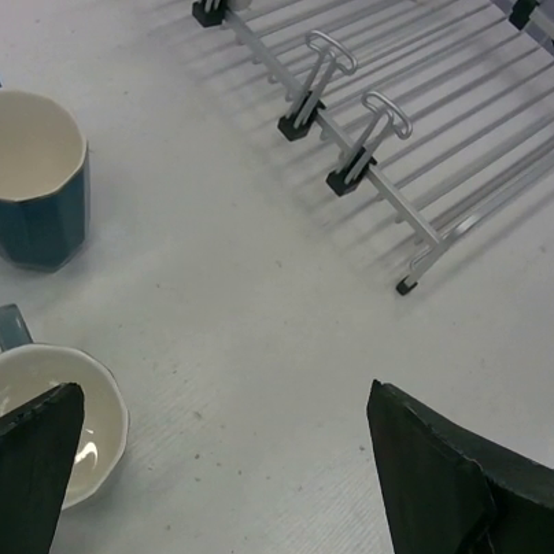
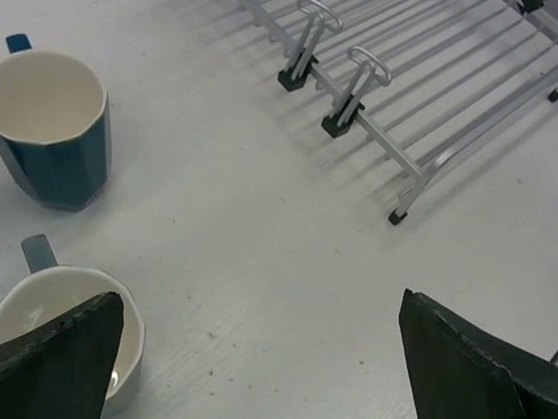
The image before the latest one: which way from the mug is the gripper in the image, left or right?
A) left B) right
B
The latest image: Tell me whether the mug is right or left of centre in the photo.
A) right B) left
B
